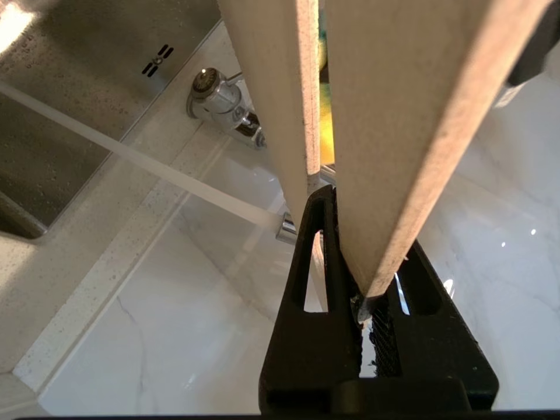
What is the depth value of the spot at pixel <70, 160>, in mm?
459 mm

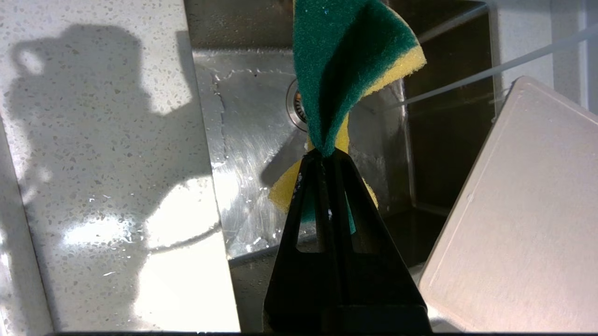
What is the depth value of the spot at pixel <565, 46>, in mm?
575 mm

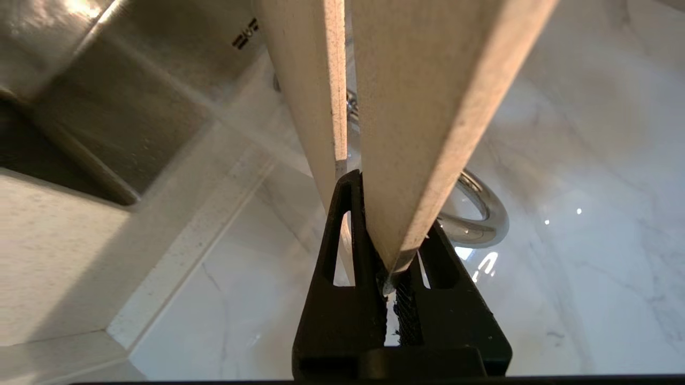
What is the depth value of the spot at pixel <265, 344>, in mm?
432 mm

